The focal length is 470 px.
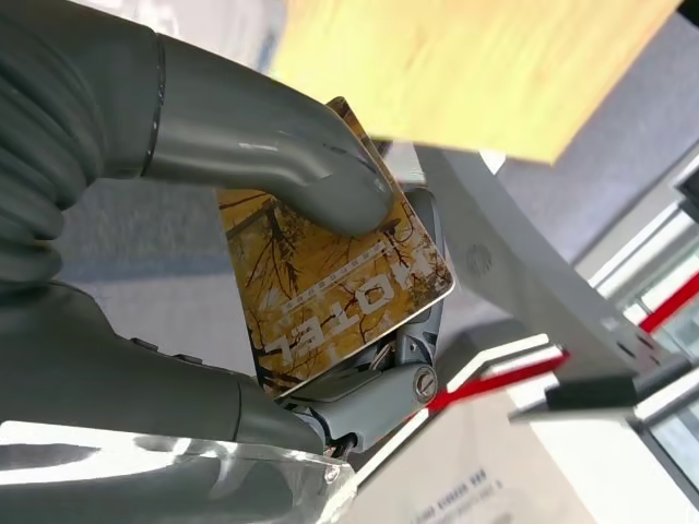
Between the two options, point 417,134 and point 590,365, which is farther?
point 590,365

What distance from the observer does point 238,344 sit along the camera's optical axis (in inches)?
85.04

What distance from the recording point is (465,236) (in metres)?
1.37

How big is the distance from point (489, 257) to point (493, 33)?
966mm

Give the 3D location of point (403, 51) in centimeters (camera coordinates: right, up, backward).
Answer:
(4.4, 16.7, -37.1)

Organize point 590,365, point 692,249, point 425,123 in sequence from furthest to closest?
point 692,249
point 590,365
point 425,123

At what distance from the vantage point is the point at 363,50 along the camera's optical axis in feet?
1.16

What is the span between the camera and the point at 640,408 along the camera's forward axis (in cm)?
86.5

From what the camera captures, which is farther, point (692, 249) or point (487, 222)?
point (692, 249)

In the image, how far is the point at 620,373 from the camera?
101.2cm

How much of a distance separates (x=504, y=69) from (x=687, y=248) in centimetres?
391.5

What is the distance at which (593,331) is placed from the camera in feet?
3.52

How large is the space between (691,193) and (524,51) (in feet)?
12.63

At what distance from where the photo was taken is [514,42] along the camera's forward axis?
1.361 ft

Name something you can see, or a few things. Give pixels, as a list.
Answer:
- yellow-brown room key card (342, 284)

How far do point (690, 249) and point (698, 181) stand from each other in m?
0.52

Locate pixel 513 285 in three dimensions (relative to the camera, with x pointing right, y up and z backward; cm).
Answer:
(44.6, -6.3, -124.3)

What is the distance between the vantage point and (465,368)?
11.080ft
